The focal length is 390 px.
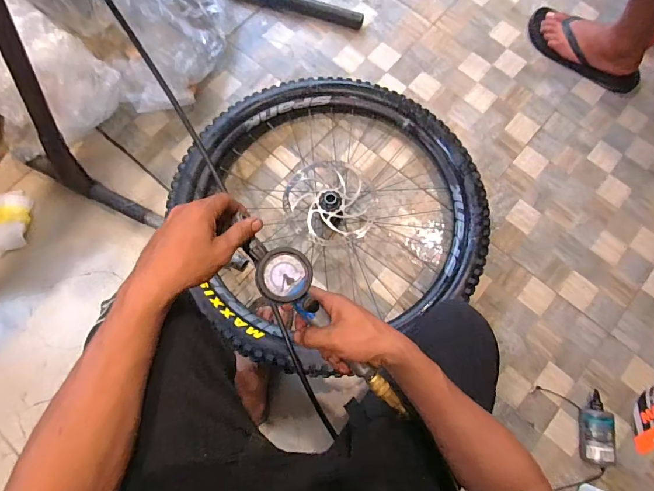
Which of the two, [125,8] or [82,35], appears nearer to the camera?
[125,8]

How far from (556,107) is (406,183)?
453mm

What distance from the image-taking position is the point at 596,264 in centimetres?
85.5

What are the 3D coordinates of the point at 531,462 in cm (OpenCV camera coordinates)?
(22.2, 23.6, 41.0)

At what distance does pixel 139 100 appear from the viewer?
96.1cm

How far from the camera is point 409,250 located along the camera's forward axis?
0.898 m

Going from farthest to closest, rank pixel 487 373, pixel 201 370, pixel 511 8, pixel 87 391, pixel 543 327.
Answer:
1. pixel 511 8
2. pixel 543 327
3. pixel 487 373
4. pixel 201 370
5. pixel 87 391

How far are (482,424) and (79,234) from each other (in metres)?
0.960

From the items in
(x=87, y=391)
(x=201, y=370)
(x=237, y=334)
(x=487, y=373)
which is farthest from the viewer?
(x=237, y=334)

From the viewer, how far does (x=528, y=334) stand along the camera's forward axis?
83.1 centimetres

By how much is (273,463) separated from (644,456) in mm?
774

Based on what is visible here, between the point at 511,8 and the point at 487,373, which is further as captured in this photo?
the point at 511,8

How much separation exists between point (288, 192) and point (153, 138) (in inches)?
16.17

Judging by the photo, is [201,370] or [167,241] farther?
[201,370]

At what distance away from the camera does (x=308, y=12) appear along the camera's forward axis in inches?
42.49

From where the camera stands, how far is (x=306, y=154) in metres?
0.958

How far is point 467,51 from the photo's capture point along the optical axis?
1.030 metres

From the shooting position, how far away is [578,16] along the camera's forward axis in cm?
100.8

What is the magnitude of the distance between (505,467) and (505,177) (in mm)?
708

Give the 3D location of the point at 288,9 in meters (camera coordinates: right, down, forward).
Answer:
(-0.102, -0.651, 1.091)

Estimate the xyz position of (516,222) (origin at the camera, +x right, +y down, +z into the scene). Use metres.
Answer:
(0.448, -0.054, 0.891)

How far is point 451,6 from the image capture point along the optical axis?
1066 mm

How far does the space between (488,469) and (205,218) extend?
0.403m
